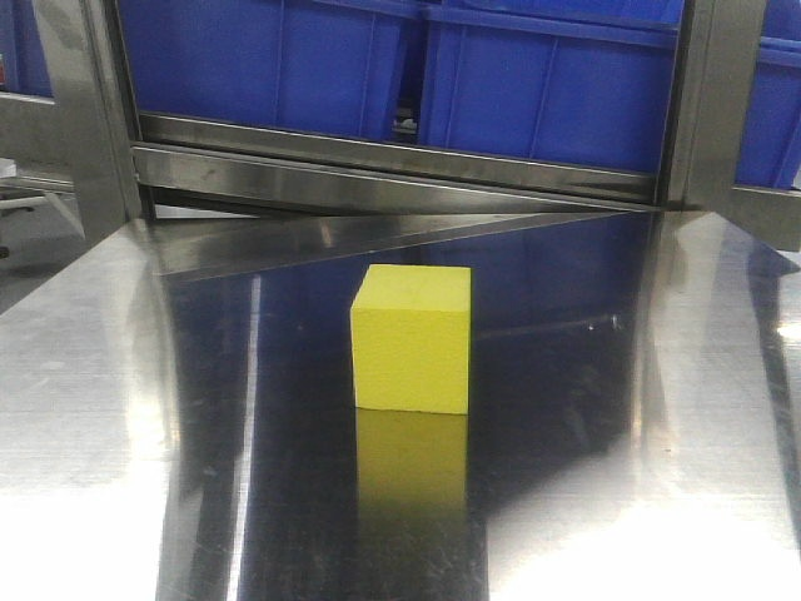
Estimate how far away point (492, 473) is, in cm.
28.4
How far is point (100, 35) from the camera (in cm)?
60.2
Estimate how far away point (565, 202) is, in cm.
69.7
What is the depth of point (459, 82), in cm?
69.5
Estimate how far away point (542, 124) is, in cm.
70.7
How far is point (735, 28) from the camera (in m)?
0.595
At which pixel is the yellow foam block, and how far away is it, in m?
(411, 323), 0.307 m
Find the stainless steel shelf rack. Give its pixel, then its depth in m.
(243, 228), 0.680 m
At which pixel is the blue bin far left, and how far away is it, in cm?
(25, 71), 71.3 cm
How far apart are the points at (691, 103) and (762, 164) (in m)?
0.170
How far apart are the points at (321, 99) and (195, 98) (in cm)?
14.6
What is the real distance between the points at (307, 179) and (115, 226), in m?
0.215
